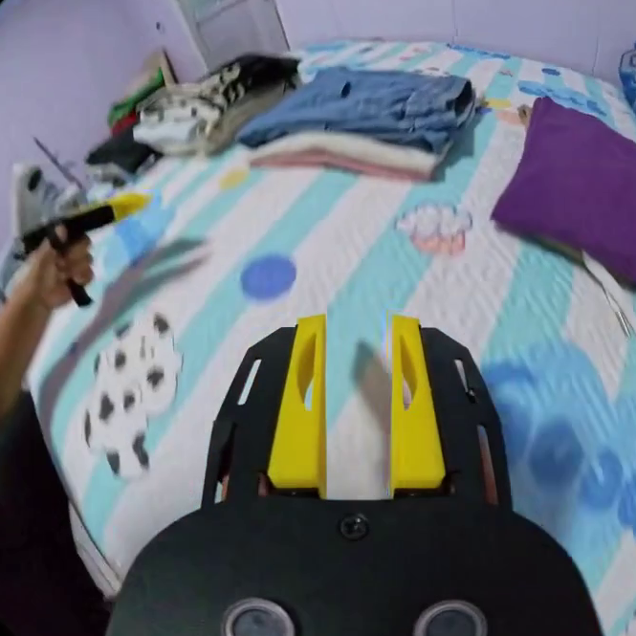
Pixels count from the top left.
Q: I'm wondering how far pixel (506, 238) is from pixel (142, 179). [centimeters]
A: I'd say 95.8 centimeters.
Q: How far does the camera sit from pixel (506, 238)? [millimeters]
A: 256 millimeters or so.
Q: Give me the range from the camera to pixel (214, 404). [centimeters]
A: It's roughly 27.3 centimeters from the lens.
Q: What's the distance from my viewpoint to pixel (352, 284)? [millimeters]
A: Maybe 290 millimeters.
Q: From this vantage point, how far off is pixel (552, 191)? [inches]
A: Pixel (552, 191) sits about 8.3 inches away.
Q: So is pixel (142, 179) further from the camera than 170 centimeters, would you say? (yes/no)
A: no
